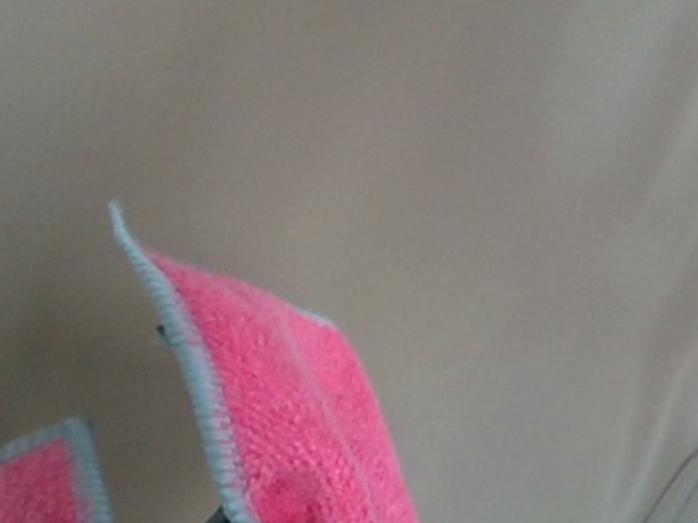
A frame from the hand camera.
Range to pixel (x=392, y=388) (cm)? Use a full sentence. Judging by eye, pixel (x=392, y=388) is 51.1 cm from the camera.
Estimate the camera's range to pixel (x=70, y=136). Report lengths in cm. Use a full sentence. Pixel (x=70, y=136) appears at a camera distance of 38.3 cm.
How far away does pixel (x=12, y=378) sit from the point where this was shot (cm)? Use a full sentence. Along the camera's viewing axis, pixel (x=12, y=378) is 37.5 cm out.
